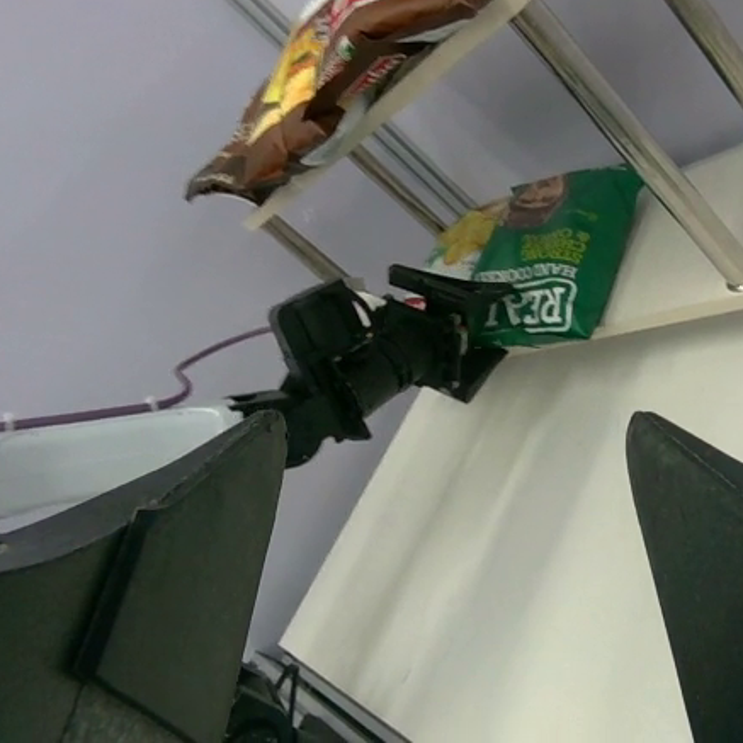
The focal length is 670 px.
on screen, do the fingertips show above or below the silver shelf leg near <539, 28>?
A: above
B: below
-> B
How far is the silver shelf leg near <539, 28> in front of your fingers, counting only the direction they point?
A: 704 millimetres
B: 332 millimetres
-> B
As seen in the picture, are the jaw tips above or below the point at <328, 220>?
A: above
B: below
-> B
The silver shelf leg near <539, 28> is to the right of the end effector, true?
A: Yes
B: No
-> A
